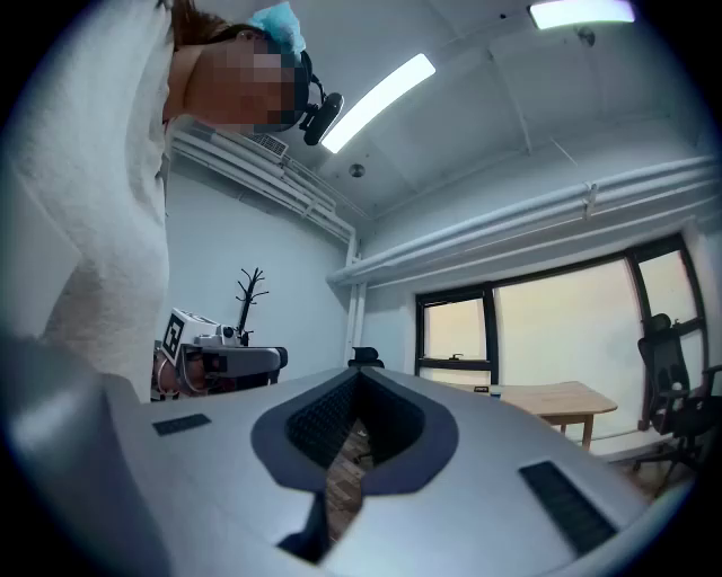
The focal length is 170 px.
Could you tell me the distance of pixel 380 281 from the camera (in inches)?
100.52

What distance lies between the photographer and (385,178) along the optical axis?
228.5cm

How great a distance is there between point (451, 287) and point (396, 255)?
86.2cm

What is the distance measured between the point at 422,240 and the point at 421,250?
0.22 m

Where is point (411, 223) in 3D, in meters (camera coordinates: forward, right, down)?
(2.284, 0.734, -0.823)

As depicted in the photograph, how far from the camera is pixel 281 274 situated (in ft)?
7.09

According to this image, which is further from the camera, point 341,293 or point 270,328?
point 341,293

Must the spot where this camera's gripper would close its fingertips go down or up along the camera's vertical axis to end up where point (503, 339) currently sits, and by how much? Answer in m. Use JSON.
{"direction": "down", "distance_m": 0.566}

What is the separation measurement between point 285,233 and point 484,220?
7.884 ft

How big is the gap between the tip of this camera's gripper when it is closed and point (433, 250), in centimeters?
174.4

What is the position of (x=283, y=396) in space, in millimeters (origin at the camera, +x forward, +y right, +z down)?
(67, -36, 54)

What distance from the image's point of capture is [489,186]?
1.54 meters

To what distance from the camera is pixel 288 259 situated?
2277mm

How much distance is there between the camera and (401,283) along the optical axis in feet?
7.47

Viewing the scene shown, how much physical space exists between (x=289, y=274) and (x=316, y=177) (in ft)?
4.68

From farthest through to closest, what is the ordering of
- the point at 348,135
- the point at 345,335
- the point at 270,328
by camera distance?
the point at 345,335
the point at 270,328
the point at 348,135

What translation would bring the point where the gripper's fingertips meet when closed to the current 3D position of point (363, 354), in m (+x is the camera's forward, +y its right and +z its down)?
(1.697, 0.055, 0.763)

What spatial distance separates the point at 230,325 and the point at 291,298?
83.7 cm

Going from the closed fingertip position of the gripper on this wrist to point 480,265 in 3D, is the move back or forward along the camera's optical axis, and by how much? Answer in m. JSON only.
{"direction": "forward", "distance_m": 1.445}

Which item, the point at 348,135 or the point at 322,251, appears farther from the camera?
the point at 322,251

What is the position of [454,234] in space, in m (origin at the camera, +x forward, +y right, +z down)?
(1.324, 0.814, -0.402)

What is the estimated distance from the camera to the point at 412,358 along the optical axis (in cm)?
196.6

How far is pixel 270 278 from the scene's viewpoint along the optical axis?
2.04 meters

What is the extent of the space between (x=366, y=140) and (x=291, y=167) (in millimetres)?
1044

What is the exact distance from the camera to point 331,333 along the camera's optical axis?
253.4cm

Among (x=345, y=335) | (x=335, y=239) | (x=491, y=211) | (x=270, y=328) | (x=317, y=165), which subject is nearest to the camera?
(x=491, y=211)

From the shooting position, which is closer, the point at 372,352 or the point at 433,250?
the point at 433,250
